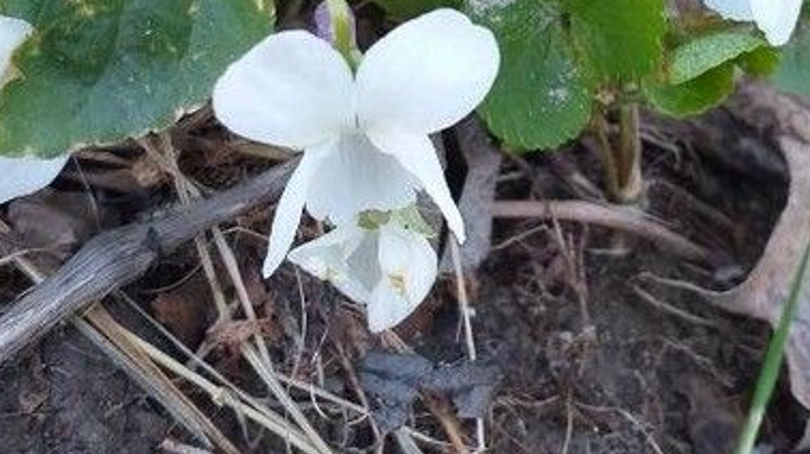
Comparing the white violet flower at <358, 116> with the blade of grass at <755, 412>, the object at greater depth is the blade of grass.
